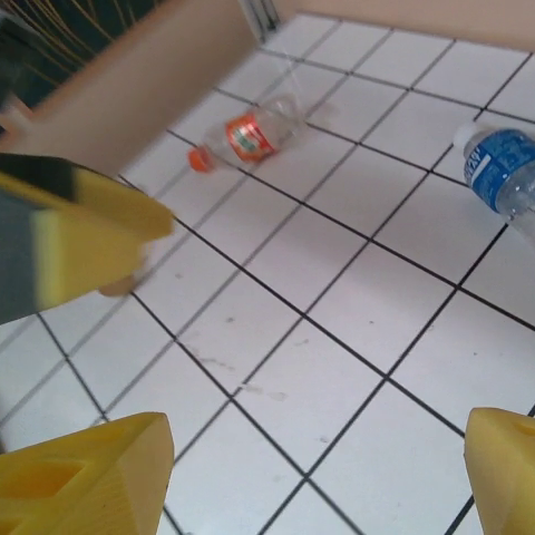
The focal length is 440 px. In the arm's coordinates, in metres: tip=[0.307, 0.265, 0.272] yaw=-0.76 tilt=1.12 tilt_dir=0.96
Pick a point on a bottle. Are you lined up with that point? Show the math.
Bottle: pixel (513, 173)
Going straight down, the gripper lands: below the image
Offset right in the image ~ 0.109 m
Offset up in the image ~ 0.245 m
Image right, in the arm's axes = (cos(yaw), sin(yaw)) = (cos(-0.76), sin(-0.76)) = (0.725, -0.689)
Image up, in the arm's axes = (-sin(yaw), cos(yaw)) = (0.689, 0.725)
Move = offset right * image right + offset up * image up = 0.109 * (0.725, -0.689) + 0.245 * (0.689, 0.725) = (0.248, 0.103) m
Target = tip + move = (0.307, 0.265) + (0.248, 0.103) = (0.555, 0.368) m
Length of the move = sqrt(0.248**2 + 0.103**2) = 0.269 m
Lined up (within 0.02 m)? 0.269 >= 0.02, so no
